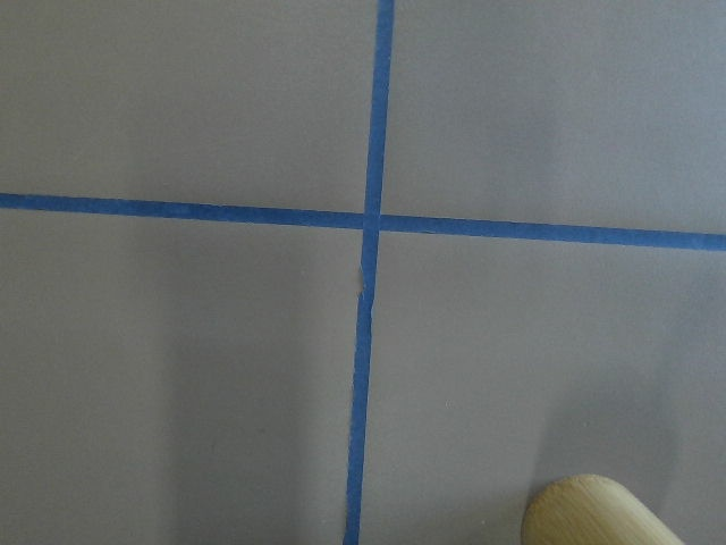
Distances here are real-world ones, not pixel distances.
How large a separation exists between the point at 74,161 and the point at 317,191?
0.15m

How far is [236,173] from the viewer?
12.93 inches

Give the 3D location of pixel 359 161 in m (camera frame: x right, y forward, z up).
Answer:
(-0.003, 0.326, 0.068)

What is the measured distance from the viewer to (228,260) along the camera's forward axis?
33.2cm

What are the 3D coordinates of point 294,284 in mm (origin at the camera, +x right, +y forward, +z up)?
(-44, 332, -9)

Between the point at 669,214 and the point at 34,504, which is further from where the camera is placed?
the point at 34,504

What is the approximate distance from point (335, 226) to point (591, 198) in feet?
0.52

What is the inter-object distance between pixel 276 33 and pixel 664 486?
1.229 feet

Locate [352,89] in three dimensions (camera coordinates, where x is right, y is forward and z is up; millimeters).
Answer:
(-7, 323, 112)

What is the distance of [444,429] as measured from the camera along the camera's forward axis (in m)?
0.34

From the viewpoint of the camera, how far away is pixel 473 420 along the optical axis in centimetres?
33.4

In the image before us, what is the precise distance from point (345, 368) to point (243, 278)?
86 mm

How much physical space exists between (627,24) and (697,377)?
0.726 ft

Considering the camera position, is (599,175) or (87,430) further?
(87,430)

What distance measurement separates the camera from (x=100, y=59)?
12.87 inches

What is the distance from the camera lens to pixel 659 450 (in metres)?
0.33

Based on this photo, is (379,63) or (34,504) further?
(34,504)

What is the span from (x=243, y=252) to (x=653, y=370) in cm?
26.8

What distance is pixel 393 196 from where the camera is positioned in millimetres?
326

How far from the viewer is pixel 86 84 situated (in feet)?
1.08

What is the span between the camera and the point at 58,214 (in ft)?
1.09
